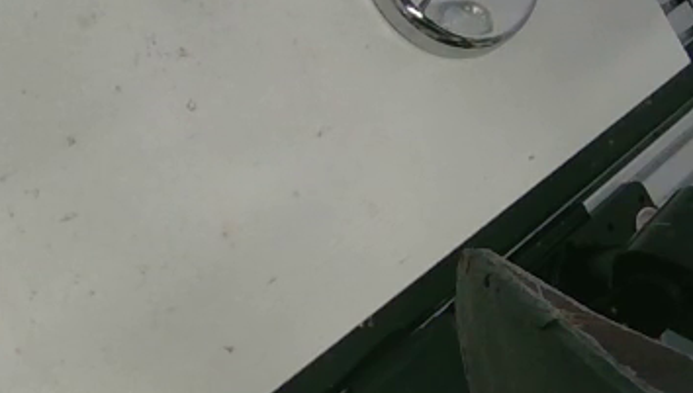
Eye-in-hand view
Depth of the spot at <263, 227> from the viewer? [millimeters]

532 millimeters

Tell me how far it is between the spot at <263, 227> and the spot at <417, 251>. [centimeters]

11.4 centimeters

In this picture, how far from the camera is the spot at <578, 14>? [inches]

26.8 inches

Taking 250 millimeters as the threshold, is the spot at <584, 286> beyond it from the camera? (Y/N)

Y

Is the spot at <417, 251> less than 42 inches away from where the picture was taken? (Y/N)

Y

